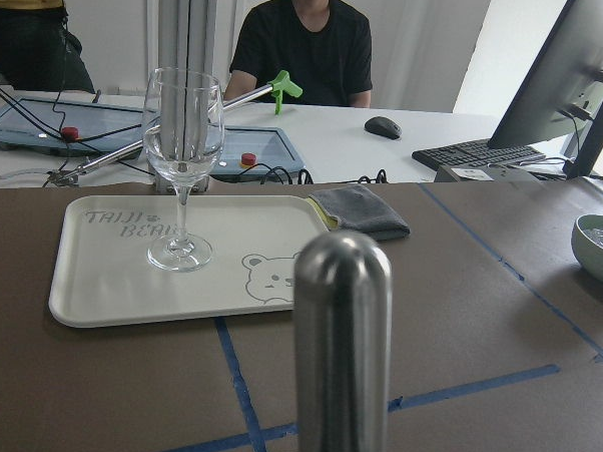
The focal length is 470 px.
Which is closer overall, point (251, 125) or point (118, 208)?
point (118, 208)

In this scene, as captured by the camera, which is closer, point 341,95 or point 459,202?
point 459,202

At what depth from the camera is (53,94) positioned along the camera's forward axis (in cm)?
107.2

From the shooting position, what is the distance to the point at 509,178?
0.962 metres

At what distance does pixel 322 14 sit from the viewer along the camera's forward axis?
56.11 inches

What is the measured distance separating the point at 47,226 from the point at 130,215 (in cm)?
8.9

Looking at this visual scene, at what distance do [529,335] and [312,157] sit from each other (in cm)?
66.3

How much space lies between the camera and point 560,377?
0.457 meters

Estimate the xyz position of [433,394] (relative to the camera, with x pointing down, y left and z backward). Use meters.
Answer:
(0.150, -0.118, -0.412)

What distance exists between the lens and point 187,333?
0.426m

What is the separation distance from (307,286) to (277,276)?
0.424m

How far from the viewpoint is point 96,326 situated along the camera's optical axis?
0.411 m

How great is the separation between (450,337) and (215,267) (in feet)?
0.854

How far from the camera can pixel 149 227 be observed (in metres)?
0.556

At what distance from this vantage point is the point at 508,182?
34.51 inches

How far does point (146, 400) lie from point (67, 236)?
0.238 m

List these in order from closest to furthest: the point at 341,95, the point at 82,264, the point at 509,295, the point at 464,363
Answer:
the point at 464,363 < the point at 82,264 < the point at 509,295 < the point at 341,95

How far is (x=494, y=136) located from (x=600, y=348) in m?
0.516

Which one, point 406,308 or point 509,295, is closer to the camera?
point 406,308

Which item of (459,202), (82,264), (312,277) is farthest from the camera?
(459,202)

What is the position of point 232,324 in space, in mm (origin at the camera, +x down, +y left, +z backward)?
(94, 66, -445)

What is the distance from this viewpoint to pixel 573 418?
41.5 centimetres

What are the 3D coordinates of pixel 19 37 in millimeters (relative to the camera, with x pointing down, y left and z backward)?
(-515, 771, -1286)
